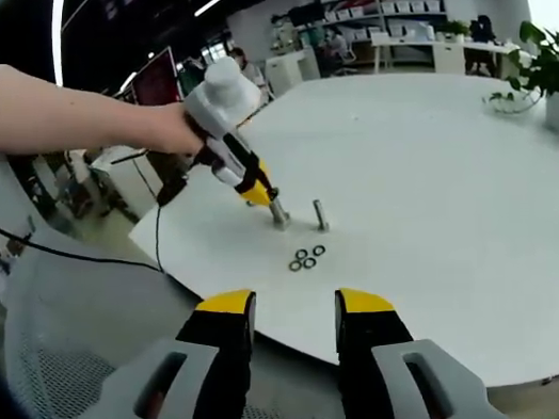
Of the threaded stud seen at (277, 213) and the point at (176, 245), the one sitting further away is the point at (176, 245).
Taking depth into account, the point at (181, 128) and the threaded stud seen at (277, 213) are 204 millimetres apart.
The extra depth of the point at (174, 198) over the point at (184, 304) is 280 millimetres.
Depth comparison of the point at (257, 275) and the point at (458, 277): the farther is the point at (257, 275).
